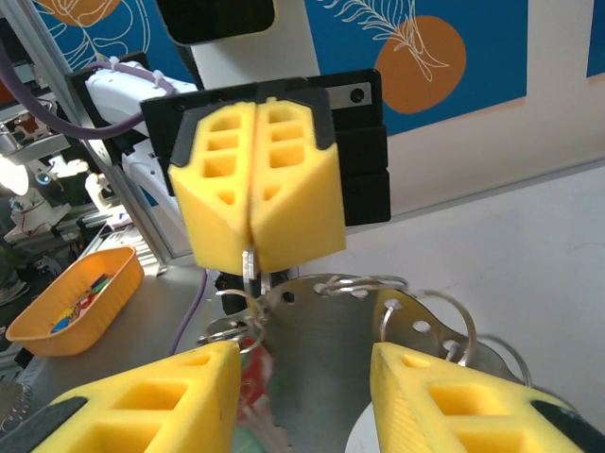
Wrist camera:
Q1. How far into the scene is the orange tray at (x=77, y=300), counting from the camera in inches? Digits only.
A1. 30.0

Q2. The spot at (x=598, y=146) closer than 65 inches to the lens? Reply YES or NO.
A2. YES

Q3. Depth comparison between the spot at (x=239, y=168) and the spot at (x=146, y=287): which is farther?
A3. spot at (x=146, y=287)

Q4. Tell me the distance from the viewpoint to the spot at (x=95, y=181). In inches, please. Digits only.
A4. 44.6

Q5. the spot at (x=48, y=184) or the spot at (x=269, y=211) nearer to camera
A5. spot at (x=269, y=211)

Q6. Between the spot at (x=48, y=184) and the orange tray at (x=77, y=300), how far is it in inches? Digits only.
A6. 23.6

